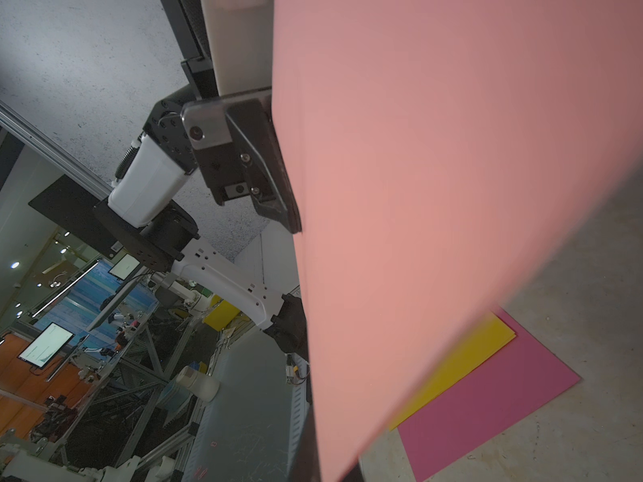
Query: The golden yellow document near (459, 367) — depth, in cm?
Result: 35.1
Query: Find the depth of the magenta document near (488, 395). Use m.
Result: 0.307
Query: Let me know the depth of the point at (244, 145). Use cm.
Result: 15.8
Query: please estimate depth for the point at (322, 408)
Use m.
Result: 0.084
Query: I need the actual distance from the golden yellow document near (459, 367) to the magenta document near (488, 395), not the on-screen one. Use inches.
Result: 1.9
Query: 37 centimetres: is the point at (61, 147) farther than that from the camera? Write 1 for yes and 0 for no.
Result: 1
